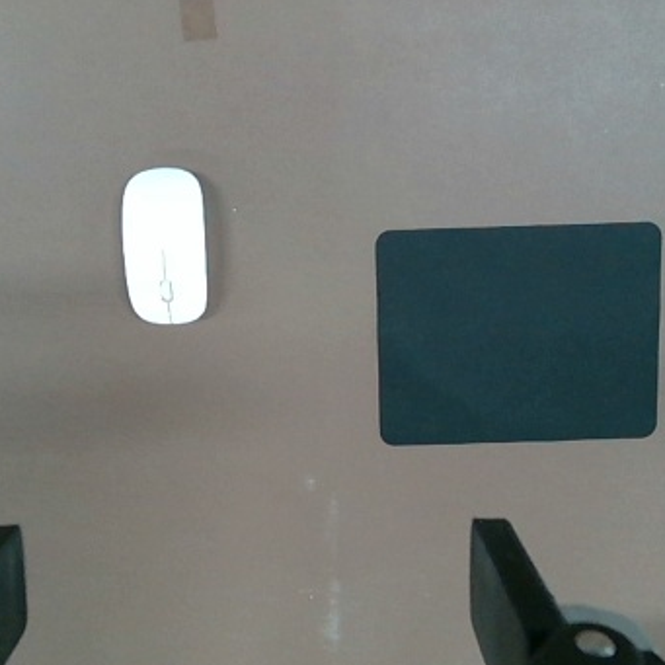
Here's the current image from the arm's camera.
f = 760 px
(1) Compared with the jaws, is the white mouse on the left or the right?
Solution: Confirmed: left.
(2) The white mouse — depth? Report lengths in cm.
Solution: Somewhere near 53.6 centimeters.
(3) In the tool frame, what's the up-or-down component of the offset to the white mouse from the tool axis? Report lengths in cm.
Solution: Offset is 5.5 centimeters up.
